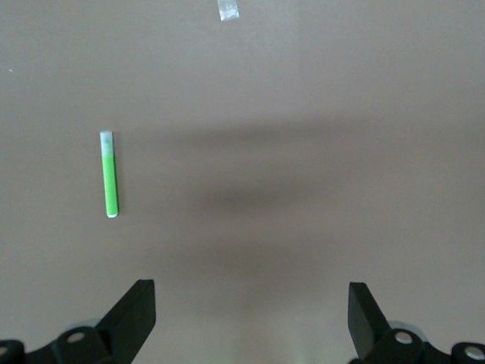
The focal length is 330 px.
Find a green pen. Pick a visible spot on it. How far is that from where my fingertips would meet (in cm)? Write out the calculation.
Where the fingertips would meet: at (252, 288), depth ≈ 16.4 cm
Green pen: at (106, 135), depth ≈ 46.7 cm
Ahead = object depth − fingertip depth = 46.7 − 16.4 = 30.3 cm
Right of the fingertips ≈ -22.9 cm
Down from the fingertips ≈ -10.3 cm
Straight-line distance = √(ahead² + right² + down²) = √(30.3² + (-22.9)² + (-10.3)²) = 39.4 cm
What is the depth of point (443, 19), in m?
0.443
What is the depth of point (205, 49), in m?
0.442
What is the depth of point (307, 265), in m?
0.543
